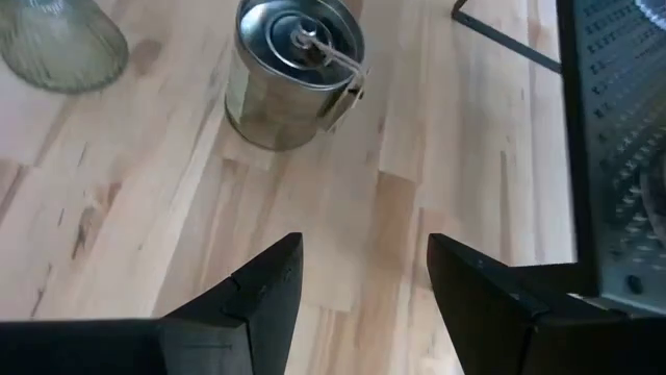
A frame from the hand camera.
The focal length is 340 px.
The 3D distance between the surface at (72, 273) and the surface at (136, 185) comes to 2.5 inches.
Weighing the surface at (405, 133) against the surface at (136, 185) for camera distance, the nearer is the surface at (136, 185).
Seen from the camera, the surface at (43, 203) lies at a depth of 7.9 inches.
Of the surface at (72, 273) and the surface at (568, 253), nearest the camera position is the surface at (72, 273).
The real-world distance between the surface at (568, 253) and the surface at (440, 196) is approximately 6.4 inches.
